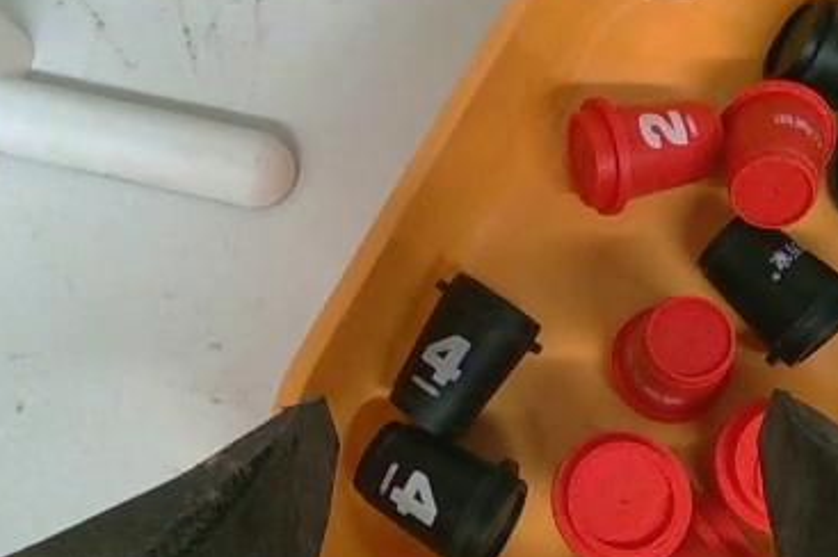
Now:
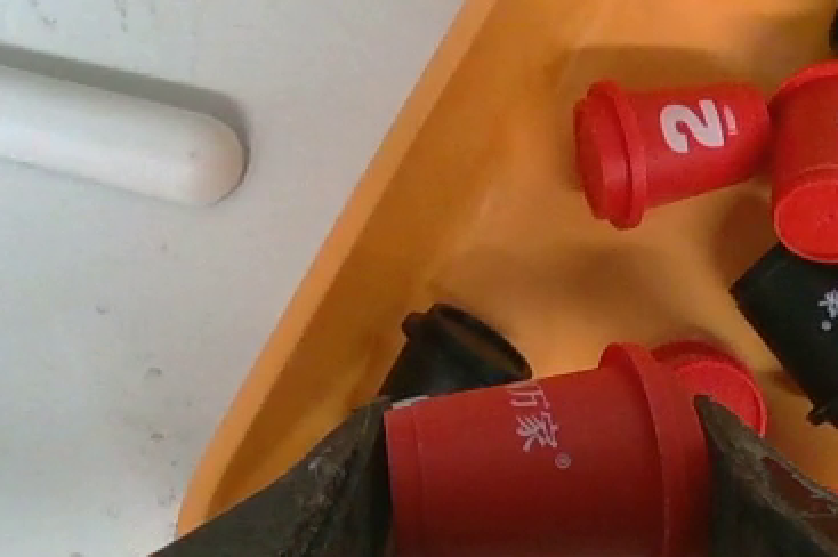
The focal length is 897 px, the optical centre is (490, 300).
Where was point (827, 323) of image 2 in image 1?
[777, 274]
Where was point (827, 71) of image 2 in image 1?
[764, 89]
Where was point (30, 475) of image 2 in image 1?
[101, 438]
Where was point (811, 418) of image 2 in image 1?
[769, 360]
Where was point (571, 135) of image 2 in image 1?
[564, 150]
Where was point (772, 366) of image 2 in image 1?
[735, 322]
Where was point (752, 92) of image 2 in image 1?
[707, 108]
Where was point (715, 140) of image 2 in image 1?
[682, 140]
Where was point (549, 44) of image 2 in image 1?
[546, 76]
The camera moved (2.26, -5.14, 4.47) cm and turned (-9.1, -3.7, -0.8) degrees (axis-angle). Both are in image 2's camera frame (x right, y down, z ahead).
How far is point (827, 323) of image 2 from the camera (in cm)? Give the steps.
In image 1: (777, 274)
Lens distortion: small
With the camera's turn undone = (777, 274) rotated by (9.1, 3.7, 0.8) degrees = (849, 132)
Parallax in y = 132 - 323 = -191 px
Pixels from centre = 132 - 300 = -168 px
Depth = (focal length × move down - pixels from centre × move ahead) / parallax = (897 × (-5.14) - (-168) × 4.47) / (-191) = (-4610.58 - (-750.96)) / (-191) = -3859.62 / (-191) = 20.2 cm
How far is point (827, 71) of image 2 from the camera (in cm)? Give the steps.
In image 1: (764, 89)
Lens distortion: small
With the camera's turn undone = (764, 89) rotated by (9.1, 3.7, 0.8) degrees = (849, -71)
Parallax in y = -71 - 71 = -142 px
Pixels from centre = -71 - 300 = -371 px
Depth = (focal length × move down - pixels from centre × move ahead) / parallax = (897 × (-5.14) - (-371) × 4.47) / (-142) = (-4610.58 - (-1658.37)) / (-142) = -2952.21 / (-142) = 20.8 cm
